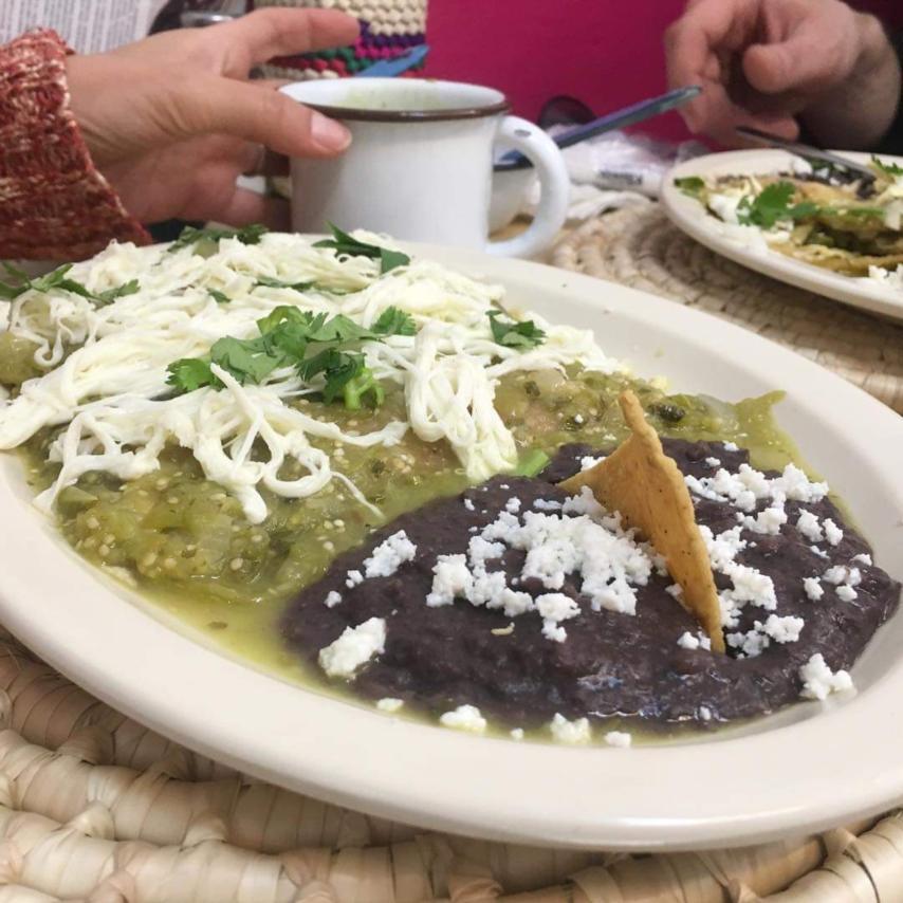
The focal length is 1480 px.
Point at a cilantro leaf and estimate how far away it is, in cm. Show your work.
Pixel: (298, 351)
Opposite edges: (167, 368), (415, 330)
Apparent size = √((415 − 167)² + (368 − 330)²) = 251 px
True size ≈ 6.8 cm
Depth = focal length × true size / apparent size = 1480 × 6.8 / 251 = 40.1 cm
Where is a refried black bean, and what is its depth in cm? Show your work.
Pixel: (594, 638)
Opposite edges: (281, 625), (895, 608)
Apparent size = √((895 − 281)² + (625 − 608)²) = 614 px
True size ≈ 13.4 cm
Depth = focal length × true size / apparent size = 1480 × 13.4 / 614 = 32.3 cm
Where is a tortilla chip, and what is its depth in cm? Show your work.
Pixel: (658, 512)
Opposite edges: (620, 398), (723, 649)
Apparent size = √((723 − 620)² + (649 − 398)²) = 271 px
True size ≈ 6.1 cm
Depth = focal length × true size / apparent size = 1480 × 6.1 / 271 = 33.3 cm
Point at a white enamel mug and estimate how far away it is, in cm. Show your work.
Pixel: (422, 163)
Opposite edges: (295, 159), (568, 186)
Apparent size = √((568 − 295)² + (186 − 159)²) = 274 px
True size ≈ 9.7 cm
Depth = focal length × true size / apparent size = 1480 × 9.7 / 274 = 52.4 cm
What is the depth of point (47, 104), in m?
0.487
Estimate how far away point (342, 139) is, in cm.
50.0
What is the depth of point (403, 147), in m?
0.506
